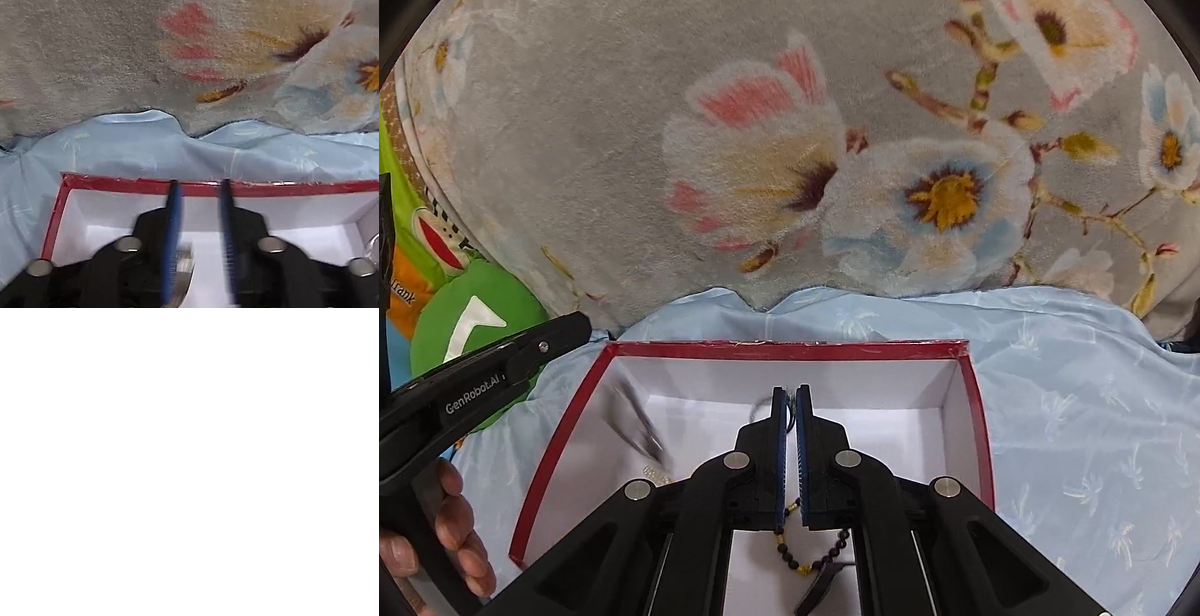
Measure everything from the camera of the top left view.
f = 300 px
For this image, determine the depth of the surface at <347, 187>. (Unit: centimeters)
25.5 centimeters.
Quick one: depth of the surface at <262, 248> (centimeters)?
7.5 centimeters.
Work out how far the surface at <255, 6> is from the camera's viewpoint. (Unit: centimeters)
22.0 centimeters.
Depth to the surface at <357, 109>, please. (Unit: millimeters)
348 millimeters.
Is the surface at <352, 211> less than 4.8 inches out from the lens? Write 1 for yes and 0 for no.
0
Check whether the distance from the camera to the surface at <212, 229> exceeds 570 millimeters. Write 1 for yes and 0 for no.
0
